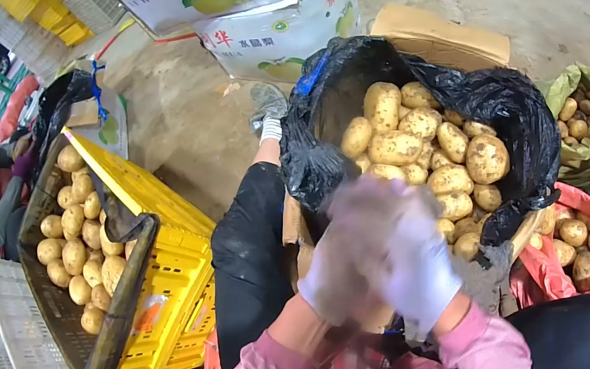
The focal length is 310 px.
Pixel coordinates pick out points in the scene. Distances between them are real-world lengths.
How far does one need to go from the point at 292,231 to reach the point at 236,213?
0.17 metres

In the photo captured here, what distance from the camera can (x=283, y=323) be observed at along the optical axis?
1.015 feet

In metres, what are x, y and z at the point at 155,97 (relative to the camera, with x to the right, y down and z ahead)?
(-0.636, -0.416, 1.267)

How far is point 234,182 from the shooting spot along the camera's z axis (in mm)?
996

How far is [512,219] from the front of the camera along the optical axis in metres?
0.42

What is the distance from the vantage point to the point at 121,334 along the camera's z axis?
1.481ft

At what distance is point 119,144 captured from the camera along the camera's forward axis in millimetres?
1143

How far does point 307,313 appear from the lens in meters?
0.31

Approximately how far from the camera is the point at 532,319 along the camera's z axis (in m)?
0.29

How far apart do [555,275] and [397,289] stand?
17.14 inches

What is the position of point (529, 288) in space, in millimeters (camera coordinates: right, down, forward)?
(554, 225, 549)

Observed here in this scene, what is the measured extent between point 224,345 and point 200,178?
638 millimetres

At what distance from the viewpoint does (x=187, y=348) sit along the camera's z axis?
0.72 metres

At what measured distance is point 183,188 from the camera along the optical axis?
1.02 meters

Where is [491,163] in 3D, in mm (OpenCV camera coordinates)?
(372, -57, 513)

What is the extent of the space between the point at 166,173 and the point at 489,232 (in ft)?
3.36
